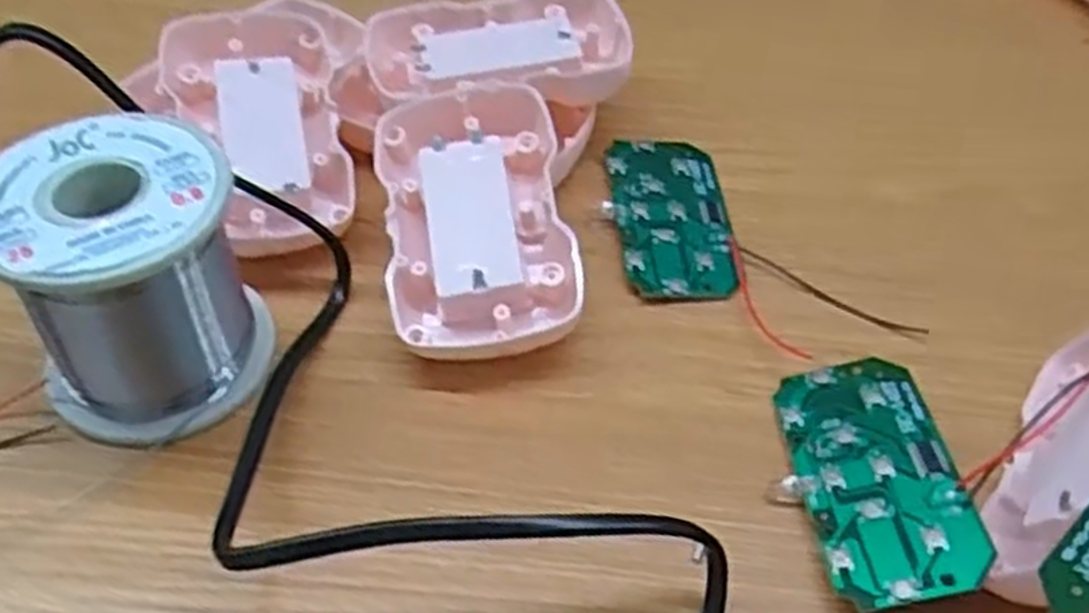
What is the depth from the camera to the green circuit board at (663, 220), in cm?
33.7
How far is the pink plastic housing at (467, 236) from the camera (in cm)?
31.2
